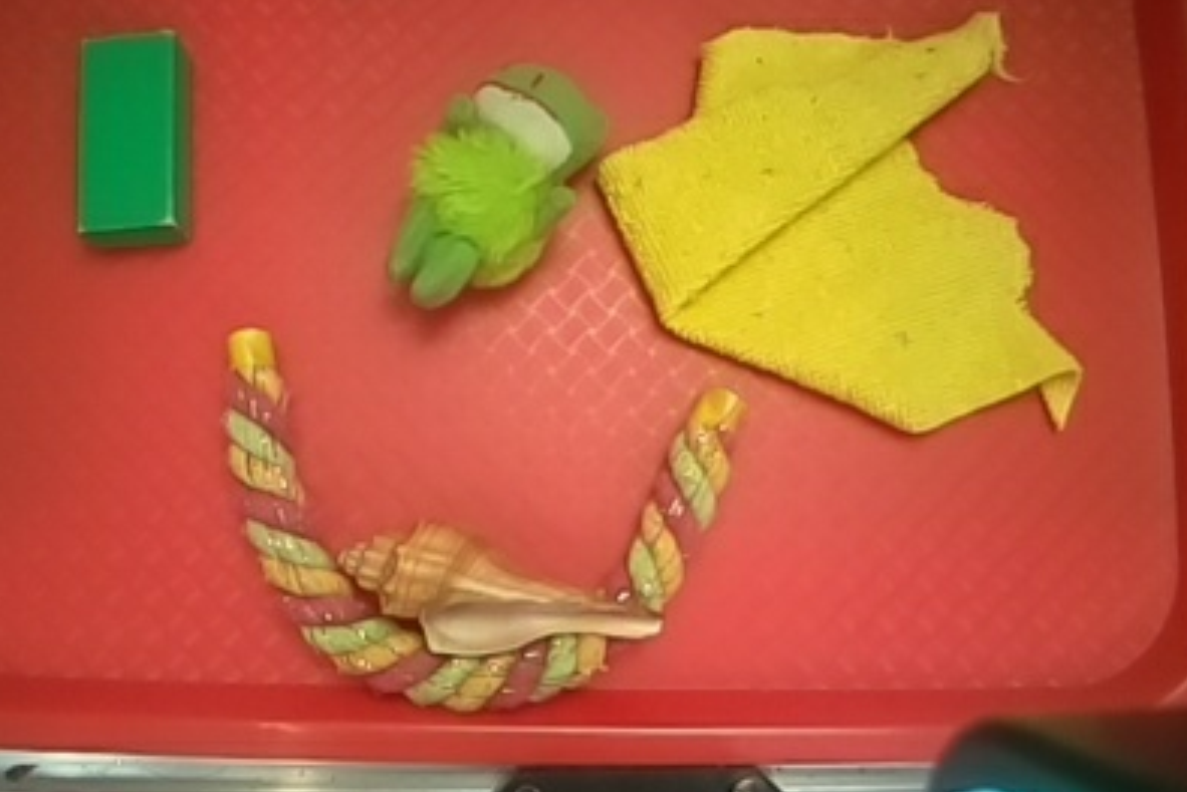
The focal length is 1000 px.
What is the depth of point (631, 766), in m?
0.276
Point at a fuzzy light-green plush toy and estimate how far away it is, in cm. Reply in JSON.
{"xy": [495, 188], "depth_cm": 27.3}
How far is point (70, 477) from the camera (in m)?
0.293
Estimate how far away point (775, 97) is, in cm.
30.0
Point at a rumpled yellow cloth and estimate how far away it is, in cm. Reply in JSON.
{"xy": [863, 242], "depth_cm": 30.1}
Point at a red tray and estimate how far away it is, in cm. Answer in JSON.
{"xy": [549, 706], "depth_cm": 28.0}
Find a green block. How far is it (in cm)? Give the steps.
Pixel: (131, 134)
Opposite edges: (134, 34), (134, 245)
Apparent size = 245 - 34 = 211 px
Actual size ≈ 6.4 cm
Distance = focal length * actual size / apparent size = 1000 * 6.4 / 211 = 30.3 cm
